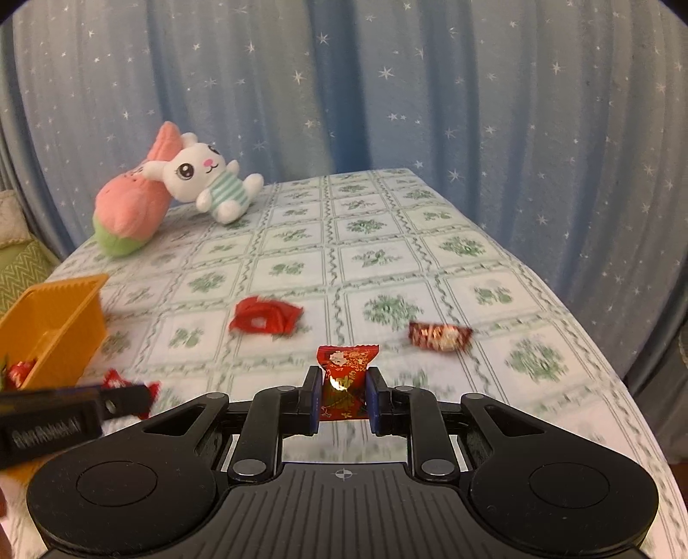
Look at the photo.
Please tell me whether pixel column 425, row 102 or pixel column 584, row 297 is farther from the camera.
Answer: pixel column 584, row 297
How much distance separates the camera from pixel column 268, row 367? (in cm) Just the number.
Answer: 24.9
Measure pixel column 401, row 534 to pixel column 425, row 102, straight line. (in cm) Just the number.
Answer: 72.4
